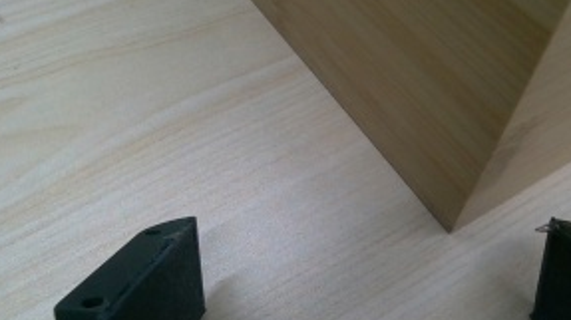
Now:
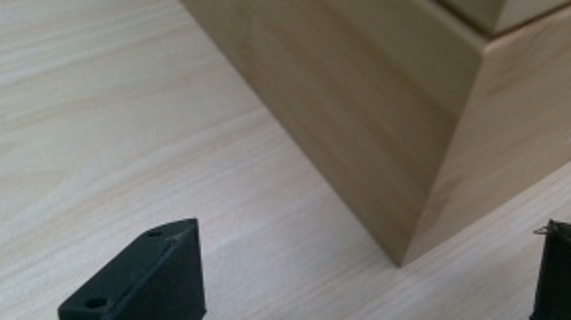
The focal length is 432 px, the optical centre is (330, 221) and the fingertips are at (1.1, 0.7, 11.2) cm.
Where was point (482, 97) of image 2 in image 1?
out of view
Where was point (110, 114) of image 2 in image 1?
[128, 64]
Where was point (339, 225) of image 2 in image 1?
[380, 184]
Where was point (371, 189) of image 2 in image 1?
[420, 141]
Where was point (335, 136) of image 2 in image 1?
[378, 80]
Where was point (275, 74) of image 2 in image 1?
[308, 13]
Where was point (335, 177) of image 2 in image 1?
[375, 130]
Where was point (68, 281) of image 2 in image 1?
[83, 243]
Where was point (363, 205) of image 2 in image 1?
[408, 161]
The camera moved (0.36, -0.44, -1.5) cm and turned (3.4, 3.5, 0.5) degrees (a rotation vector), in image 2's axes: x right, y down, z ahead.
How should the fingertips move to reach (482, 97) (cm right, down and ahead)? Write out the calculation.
Match in image 1: out of view, so can't triangulate
Estimated depth ≈ 7.5 cm
Right of the camera = (x − centre x) × depth / focal length = (482 − 330) × 7.5 / 432 = 2.6 cm
Down from the camera = (y − centre y) × depth / focal length = (97 − 221) × 7.5 / 432 = -2.2 cm
Offset = (right, down, depth) − fingertips = (2.6, -2.2, 7.5) − (1.1, 0.7, 11.2) = (1.5, -2.9, -3.7) cm
Would closing now pinch that exact spot? no
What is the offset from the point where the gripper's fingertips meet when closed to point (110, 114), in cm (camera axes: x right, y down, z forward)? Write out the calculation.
Match in image 1: (128, 64)
Lens distortion: small
With the camera's turn undone = (128, 64) rotated by (-3.4, -3.5, -0.5) degrees = (98, 90)
Disparity in y = 90 − 114 = -24 px
Pixels from centre = 90 − 221 = -131 px
Depth = (focal length × move down − pixels from centre × move ahead) / disparity = (432 × (-0.44) − (-131) × (-1.5)) / (-24) = (-190.08 − 196.5) / (-24) = -386.58 / (-24) = 16.1 cm
Right of the camera = (x − centre x) × depth / focal length = (110 − 330) × 16.1 / 432 = -8.2 cm
Down from the camera = (y − centre y) × depth / focal length = (114 − 221) × 16.1 / 432 = -4.0 cm
Offset = (right, down, depth) − fingertips = (-8.2, -4.0, 16.1) − (1.1, 0.7, 11.2) = (-9.3, -4.7, 4.9) cm
Would closing now pinch that exact spot? no
